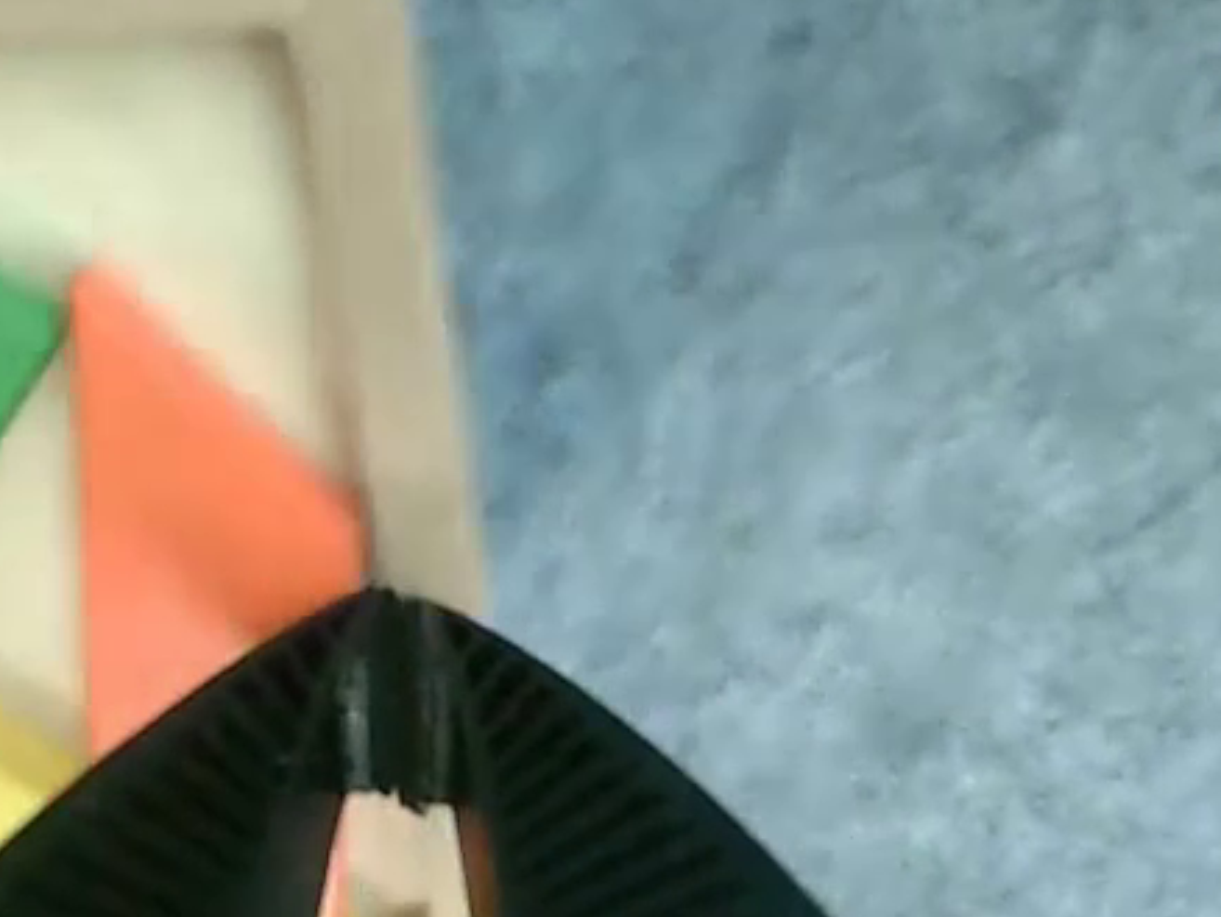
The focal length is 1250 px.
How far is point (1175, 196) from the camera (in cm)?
11.7
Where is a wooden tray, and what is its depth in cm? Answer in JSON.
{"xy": [369, 143], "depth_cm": 10.6}
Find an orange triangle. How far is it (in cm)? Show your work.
Location: (185, 508)
Endpoints: (80, 511), (356, 503)
Span in the image = √((356 - 80)² + (511 - 503)²) = 276 px
Actual span ≈ 2.5 cm
Distance from the camera = focal length · actual span / span in the image = 1250 · 2.5 / 276 = 11.3 cm
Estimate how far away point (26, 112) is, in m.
0.108
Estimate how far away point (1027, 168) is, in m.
0.116
